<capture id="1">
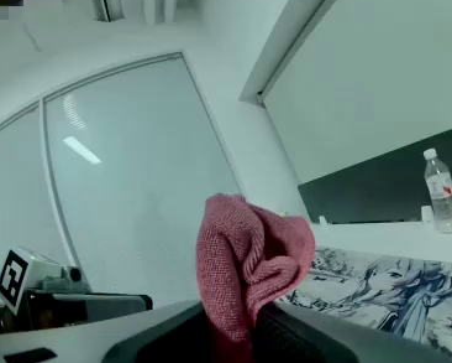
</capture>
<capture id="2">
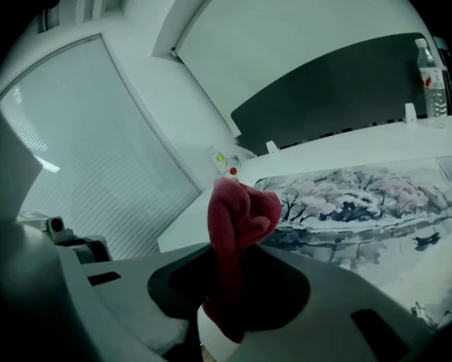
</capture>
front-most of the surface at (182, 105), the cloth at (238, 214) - The cloth at (238, 214)
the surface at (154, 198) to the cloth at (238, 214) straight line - 58 centimetres
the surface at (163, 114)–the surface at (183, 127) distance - 14 centimetres
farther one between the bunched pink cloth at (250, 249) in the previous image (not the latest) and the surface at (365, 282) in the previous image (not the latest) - The surface at (365, 282) in the previous image (not the latest)
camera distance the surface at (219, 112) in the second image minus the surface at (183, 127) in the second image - 11 centimetres
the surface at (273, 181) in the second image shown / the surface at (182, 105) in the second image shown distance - 69 centimetres
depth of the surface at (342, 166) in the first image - 90 centimetres
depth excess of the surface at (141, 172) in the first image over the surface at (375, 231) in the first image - 64 centimetres
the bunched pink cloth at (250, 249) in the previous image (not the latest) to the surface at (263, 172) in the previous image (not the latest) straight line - 123 centimetres
